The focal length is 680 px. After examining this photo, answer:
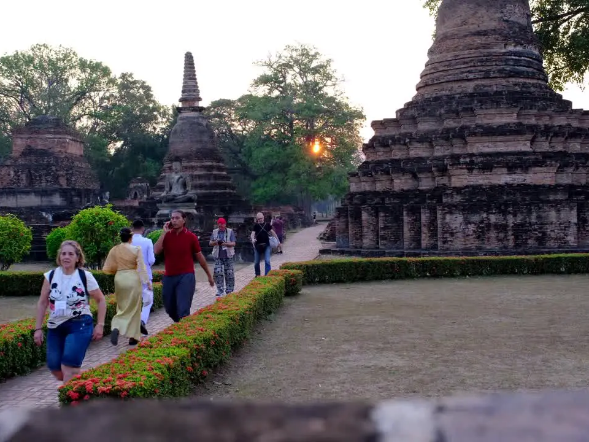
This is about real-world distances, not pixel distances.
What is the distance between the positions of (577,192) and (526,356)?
44.6 ft

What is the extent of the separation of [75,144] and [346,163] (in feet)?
58.9

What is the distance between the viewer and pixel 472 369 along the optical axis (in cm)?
704

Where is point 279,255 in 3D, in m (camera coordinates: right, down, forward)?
(-0.53, 1.22, 23.89)

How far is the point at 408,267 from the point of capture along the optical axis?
16.5 meters

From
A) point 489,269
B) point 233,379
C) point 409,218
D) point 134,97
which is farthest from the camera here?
point 134,97

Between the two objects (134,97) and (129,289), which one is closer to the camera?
(129,289)

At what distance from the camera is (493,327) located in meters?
9.44

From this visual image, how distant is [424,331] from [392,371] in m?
2.35

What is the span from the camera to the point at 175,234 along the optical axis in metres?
8.50

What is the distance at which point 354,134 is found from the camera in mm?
45054

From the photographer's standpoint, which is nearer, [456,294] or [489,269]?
[456,294]

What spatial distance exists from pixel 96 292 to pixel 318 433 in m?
4.74

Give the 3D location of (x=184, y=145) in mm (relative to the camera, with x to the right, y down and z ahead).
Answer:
(-4947, -3376, 30392)

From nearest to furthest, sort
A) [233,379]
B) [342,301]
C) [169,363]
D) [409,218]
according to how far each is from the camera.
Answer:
[169,363] < [233,379] < [342,301] < [409,218]

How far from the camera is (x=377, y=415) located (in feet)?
4.58

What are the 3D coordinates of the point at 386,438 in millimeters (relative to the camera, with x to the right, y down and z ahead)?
(181, 429, 1357)

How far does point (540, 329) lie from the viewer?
9.20 m

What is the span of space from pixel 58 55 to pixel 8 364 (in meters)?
48.1

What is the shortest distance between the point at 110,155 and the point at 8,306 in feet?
140

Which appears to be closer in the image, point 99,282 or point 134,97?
point 99,282

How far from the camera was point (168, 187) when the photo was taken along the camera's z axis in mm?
24776

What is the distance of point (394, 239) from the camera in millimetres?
21093
